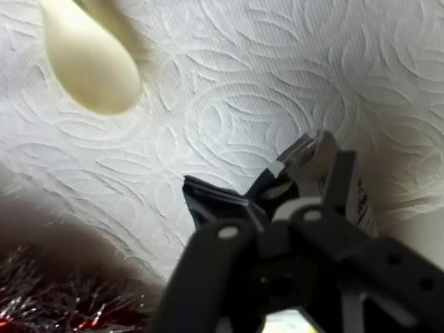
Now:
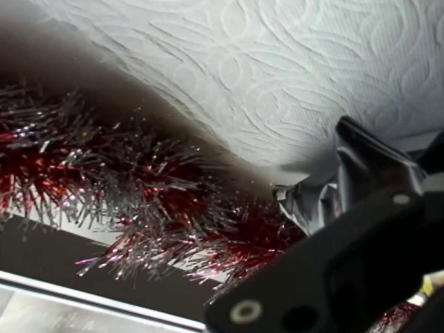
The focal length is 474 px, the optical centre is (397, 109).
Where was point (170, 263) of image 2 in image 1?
out of view
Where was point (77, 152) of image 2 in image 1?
[17, 301]
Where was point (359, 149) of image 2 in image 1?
moved
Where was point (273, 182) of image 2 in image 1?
hidden
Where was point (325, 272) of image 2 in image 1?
on the gripper
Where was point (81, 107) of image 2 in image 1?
[24, 260]
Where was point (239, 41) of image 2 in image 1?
[171, 165]
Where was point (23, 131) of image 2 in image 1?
out of view
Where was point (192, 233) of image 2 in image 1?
out of view
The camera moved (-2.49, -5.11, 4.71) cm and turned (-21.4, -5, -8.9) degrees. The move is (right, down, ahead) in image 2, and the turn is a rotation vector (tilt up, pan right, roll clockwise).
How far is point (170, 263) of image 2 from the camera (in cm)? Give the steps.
Match in image 1: out of view, so can't triangulate
Estimated depth: about 32.3 cm
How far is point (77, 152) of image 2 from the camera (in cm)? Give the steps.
Match in image 1: (17, 301)
Lens distortion: small
Corrected for the turn = (17, 301) rotated by (21.4, 5, 8.9) degrees = (89, 59)
Shift in y = 59 - 152 = -93 px
Pixels from centre = 59 - 109 = -50 px
Depth = (focal length * move down - pixels from centre * move ahead) / shift = (474 * (-5.11) - (-50) * 4.71) / (-93) = (-2422.14 - (-235.5)) / (-93) = -2186.64 / (-93) = 23.5 cm
